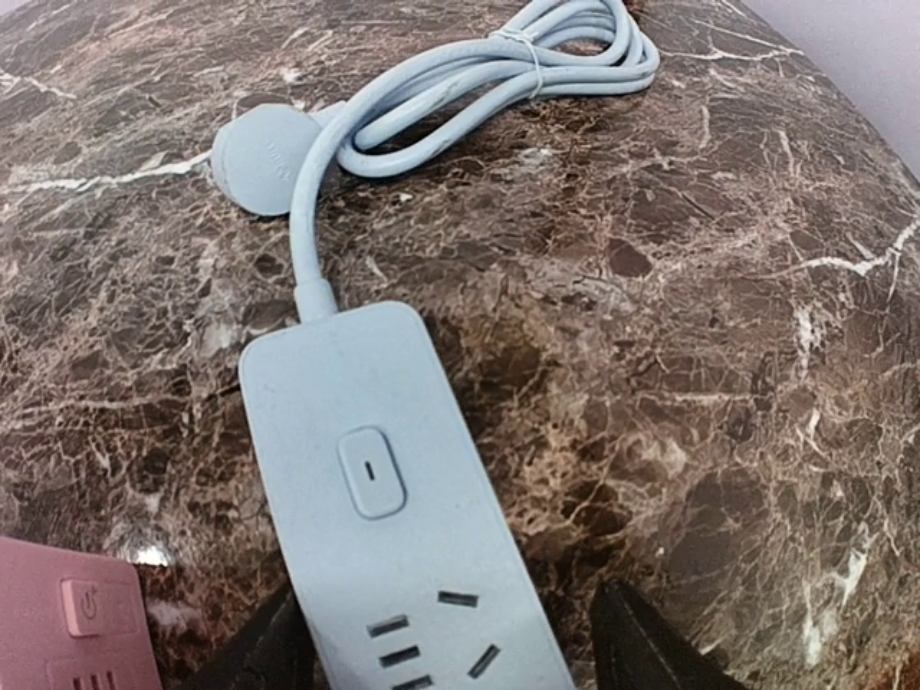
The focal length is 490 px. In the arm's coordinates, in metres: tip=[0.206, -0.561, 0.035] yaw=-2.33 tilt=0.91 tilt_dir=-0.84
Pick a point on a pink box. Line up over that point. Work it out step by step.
Pink box: pixel (75, 633)
Going straight down, the gripper lands at: (459, 608)
Gap right in the image ≈ -0.077 m
Gap up in the image ≈ -0.013 m
Image right, in the arm's axes = (cos(yaw), sin(yaw)) = (cos(-2.33), sin(-2.33)) = (-0.688, -0.725)
Image up, in the arm's axes = (-sin(yaw), cos(yaw)) = (0.725, -0.688)
Move = gap right × image right + gap up × image up = -0.077 × (-0.688, -0.725) + (-0.013) × (0.725, -0.688) = (0.044, 0.065) m
New position = tip + move = (0.206, -0.561) + (0.044, 0.065) = (0.250, -0.496) m
Length of the move = √(0.044² + 0.065²) = 0.078 m
Lined up before the move (within 0.02 m)? 0.078 ≥ 0.02, so no
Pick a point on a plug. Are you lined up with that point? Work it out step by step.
Plug: pixel (260, 150)
Going straight down, the gripper lands at: (459, 608)
Gap right in the image ≈ -0.060 m
Gap up in the image ≈ 0.123 m
Image right, in the arm's axes = (cos(yaw), sin(yaw)) = (cos(-2.33), sin(-2.33)) = (-0.688, -0.725)
Image up, in the arm's axes = (-sin(yaw), cos(yaw)) = (0.725, -0.688)
Move = gap right × image right + gap up × image up = -0.060 × (-0.688, -0.725) + 0.123 × (0.725, -0.688) = (0.130, -0.041) m
New position = tip + move = (0.206, -0.561) + (0.130, -0.041) = (0.336, -0.602) m
Length of the move = √(0.130² + (-0.041)²) = 0.136 m
Lined up (within 0.02 m)? 0.136 ≥ 0.02, so no
